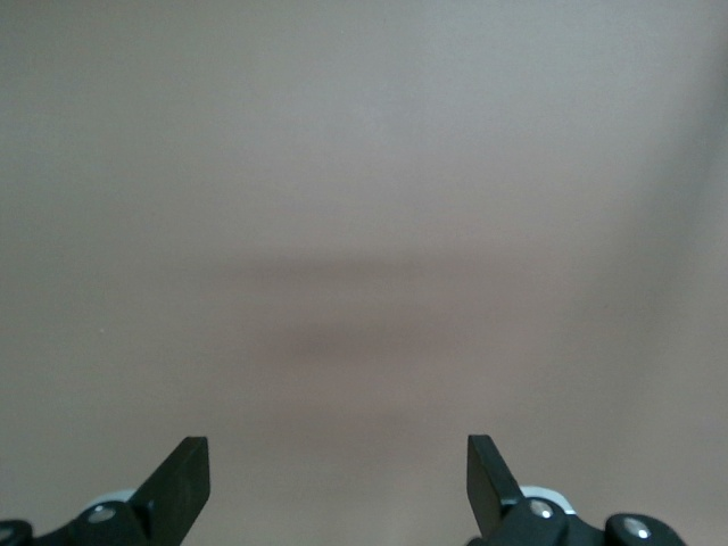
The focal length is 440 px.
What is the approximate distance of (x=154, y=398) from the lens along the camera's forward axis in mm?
586

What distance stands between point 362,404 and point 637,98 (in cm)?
50.0

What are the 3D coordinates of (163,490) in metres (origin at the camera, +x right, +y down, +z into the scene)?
(-0.055, 0.057, 0.117)

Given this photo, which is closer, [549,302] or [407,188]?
[407,188]

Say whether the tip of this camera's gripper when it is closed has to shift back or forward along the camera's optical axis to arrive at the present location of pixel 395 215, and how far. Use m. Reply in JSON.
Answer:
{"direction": "forward", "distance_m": 0.368}

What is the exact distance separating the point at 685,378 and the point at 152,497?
67.9 centimetres

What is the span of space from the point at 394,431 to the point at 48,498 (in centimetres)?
50.0

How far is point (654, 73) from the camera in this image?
497 mm

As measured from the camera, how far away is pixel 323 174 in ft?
1.71

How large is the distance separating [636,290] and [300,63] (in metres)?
0.49

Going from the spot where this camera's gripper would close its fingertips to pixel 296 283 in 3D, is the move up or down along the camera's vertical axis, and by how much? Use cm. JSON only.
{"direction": "up", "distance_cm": 5.5}

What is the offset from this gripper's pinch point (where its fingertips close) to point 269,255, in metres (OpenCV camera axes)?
(-0.111, -0.090, 0.378)

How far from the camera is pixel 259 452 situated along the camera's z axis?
60.6cm

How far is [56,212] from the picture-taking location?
20.79 inches

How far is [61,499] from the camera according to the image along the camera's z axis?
62.1cm

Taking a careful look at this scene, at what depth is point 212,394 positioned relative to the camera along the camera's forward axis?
586mm

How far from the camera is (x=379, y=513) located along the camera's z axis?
0.63 m

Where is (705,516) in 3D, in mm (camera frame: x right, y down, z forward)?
(491, 347, 637)

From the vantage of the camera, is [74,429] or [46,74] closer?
[46,74]

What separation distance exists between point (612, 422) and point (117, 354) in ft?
2.20

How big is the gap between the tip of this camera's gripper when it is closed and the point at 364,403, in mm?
439

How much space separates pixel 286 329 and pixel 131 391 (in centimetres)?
22.8

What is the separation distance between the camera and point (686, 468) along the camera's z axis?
618 millimetres

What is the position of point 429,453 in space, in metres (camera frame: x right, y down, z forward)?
(0.086, 0.243, 0.609)

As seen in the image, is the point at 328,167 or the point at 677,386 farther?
the point at 677,386
